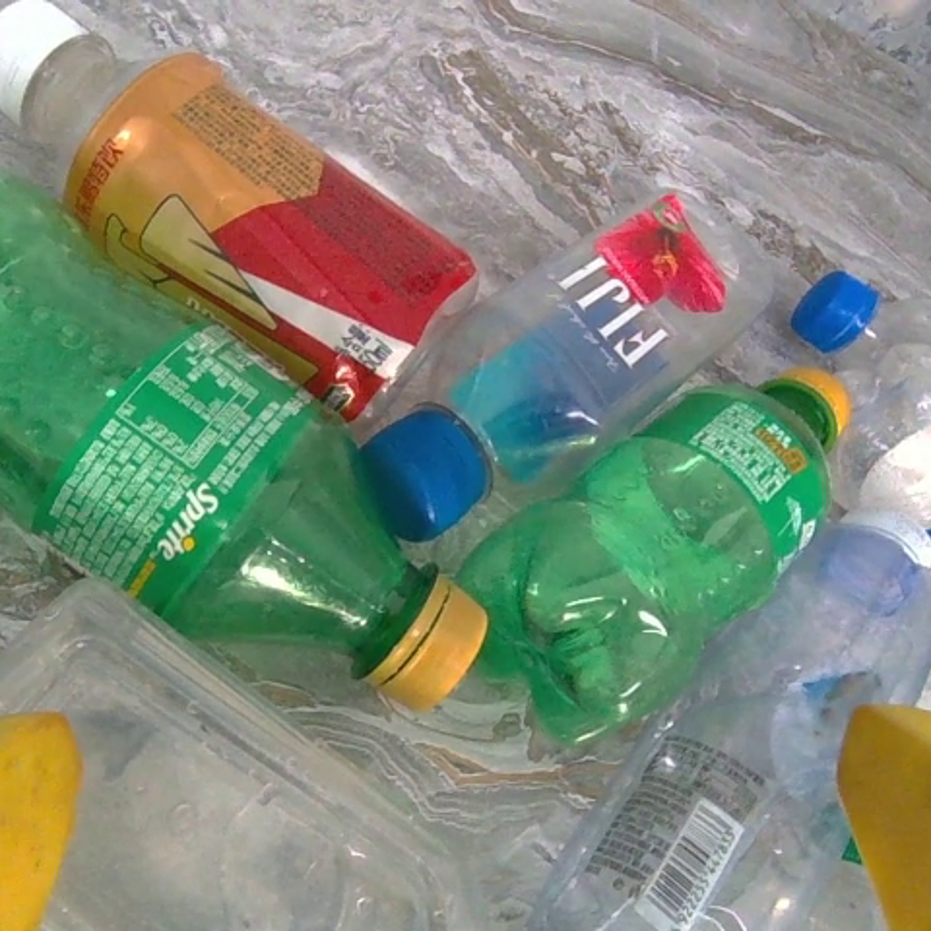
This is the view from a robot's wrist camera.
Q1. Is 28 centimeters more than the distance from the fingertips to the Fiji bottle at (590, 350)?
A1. Yes.

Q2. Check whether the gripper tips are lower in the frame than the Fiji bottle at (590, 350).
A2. Yes.

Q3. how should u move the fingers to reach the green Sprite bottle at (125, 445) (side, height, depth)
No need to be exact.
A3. Left by 6 centimeters, up by 1 centimeter and forward by 6 centimeters.

